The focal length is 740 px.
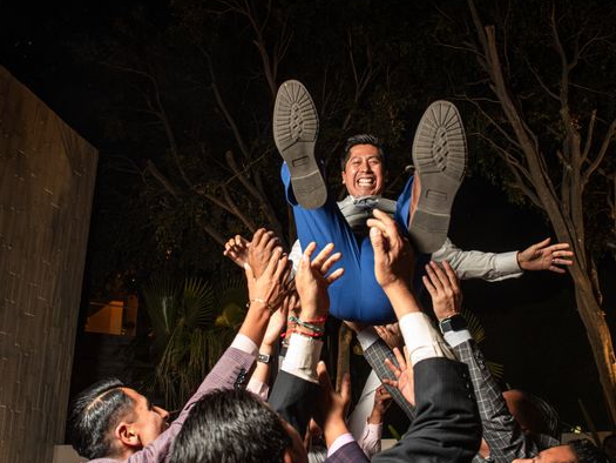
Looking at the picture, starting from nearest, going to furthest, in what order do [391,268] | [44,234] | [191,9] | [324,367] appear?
[391,268] < [324,367] < [44,234] < [191,9]

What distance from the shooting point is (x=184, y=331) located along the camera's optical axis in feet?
23.7

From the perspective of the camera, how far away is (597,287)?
6.99 meters

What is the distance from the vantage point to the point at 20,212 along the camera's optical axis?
4863mm

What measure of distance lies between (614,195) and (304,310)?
671 centimetres

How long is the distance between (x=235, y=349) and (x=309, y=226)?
1.00 metres

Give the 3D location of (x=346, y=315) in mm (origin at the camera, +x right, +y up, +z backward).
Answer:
(134, -290, -2563)

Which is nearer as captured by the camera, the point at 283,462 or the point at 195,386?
the point at 283,462

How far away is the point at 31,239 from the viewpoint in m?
5.03

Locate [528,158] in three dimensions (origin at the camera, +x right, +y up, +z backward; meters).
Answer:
(2.13, 0.71, -7.17)

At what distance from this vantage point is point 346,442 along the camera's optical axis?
1.45 metres

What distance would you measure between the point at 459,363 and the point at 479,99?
6.90 meters

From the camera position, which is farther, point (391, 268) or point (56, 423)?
point (56, 423)

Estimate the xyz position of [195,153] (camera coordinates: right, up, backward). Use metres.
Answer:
(-1.37, 0.95, -9.03)

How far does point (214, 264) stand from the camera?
9.22m

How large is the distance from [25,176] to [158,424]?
3485 mm

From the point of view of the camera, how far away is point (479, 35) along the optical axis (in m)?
7.29

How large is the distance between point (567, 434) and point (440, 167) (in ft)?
13.9

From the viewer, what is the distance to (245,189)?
28.9 ft

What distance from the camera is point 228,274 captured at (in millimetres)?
8955

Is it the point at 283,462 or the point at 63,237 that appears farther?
the point at 63,237

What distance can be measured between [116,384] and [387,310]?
0.97 metres

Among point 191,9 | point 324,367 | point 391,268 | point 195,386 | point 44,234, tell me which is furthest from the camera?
point 191,9
